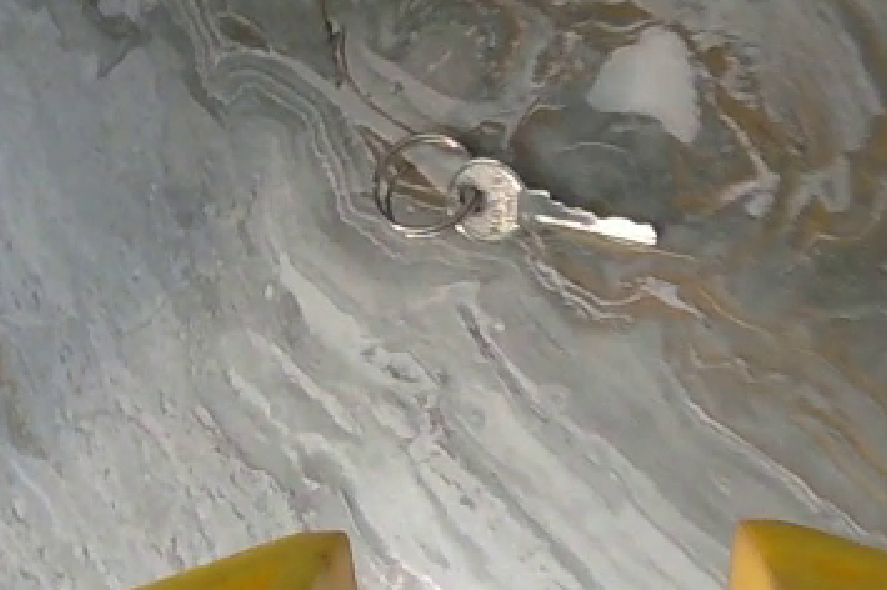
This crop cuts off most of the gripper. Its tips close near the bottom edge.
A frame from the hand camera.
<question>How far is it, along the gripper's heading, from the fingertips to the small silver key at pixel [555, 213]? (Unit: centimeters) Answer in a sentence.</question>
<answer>The forward offset of the small silver key at pixel [555, 213] from the gripper's fingertips along the approach axis is 8.9 centimeters.</answer>
